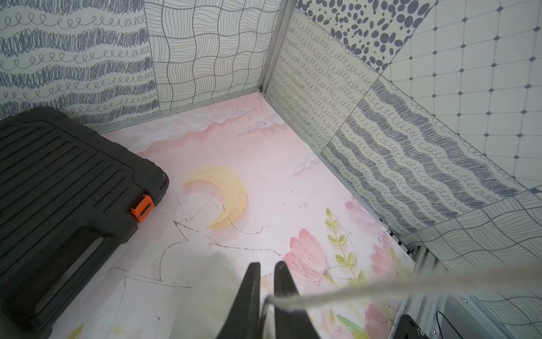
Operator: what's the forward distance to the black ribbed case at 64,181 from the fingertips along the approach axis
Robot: About 19.5cm.
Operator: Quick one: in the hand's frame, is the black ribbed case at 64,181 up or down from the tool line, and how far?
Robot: 7.0cm down.
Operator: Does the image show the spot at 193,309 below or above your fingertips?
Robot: Below.
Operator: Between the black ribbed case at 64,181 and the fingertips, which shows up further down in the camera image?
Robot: The fingertips.
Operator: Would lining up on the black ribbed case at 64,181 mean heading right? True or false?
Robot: False
